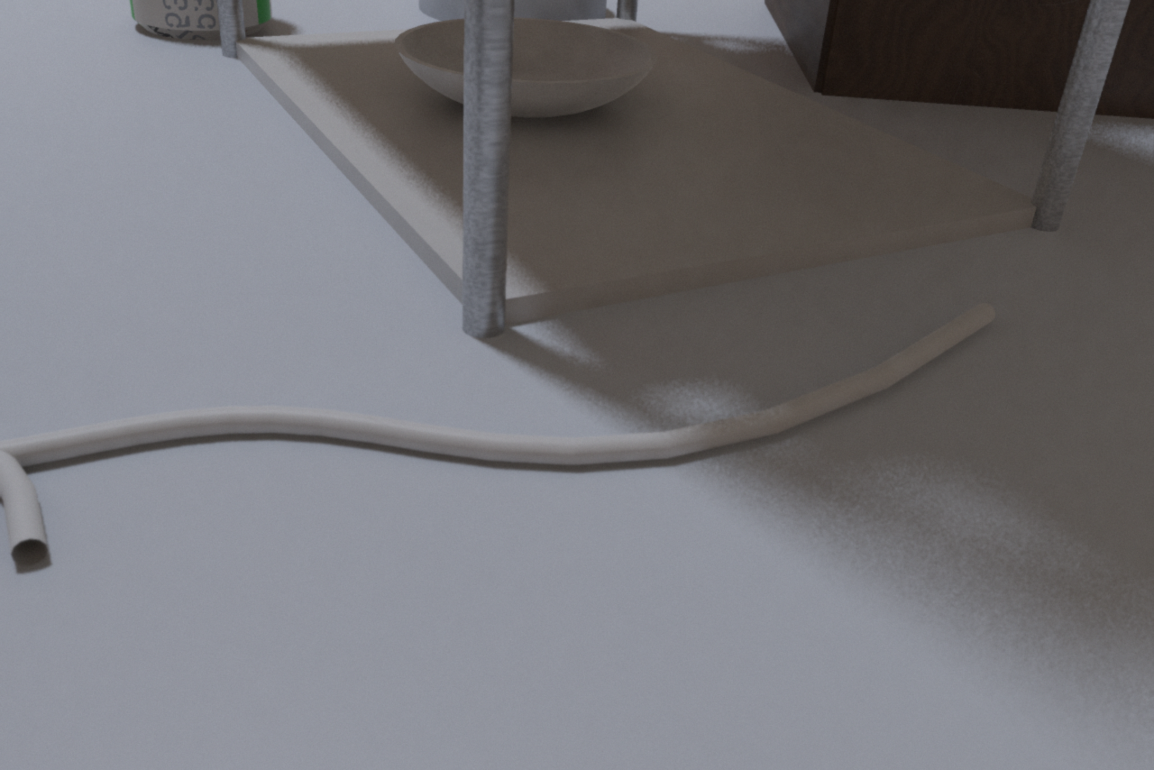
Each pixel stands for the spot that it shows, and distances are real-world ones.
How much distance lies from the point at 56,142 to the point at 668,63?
28.5cm

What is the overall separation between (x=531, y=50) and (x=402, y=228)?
187 millimetres

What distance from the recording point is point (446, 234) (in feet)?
1.098

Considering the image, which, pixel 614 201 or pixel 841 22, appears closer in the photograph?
pixel 614 201

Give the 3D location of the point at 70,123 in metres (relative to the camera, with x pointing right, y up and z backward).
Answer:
(-0.202, 0.104, -0.427)

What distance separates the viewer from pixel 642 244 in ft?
1.107

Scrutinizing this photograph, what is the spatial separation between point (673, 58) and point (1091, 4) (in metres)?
0.230

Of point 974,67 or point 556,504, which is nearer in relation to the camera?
point 556,504

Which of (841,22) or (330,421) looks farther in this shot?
(841,22)

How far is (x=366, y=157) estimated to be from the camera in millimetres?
391

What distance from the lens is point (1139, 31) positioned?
0.511 m

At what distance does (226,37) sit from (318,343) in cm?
30.1

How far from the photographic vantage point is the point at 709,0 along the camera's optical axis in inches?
28.41

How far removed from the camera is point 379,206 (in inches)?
14.38

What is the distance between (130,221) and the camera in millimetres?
348

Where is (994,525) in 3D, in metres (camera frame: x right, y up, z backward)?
(0.092, -0.031, -0.235)

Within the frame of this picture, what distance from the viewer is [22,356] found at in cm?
27.2
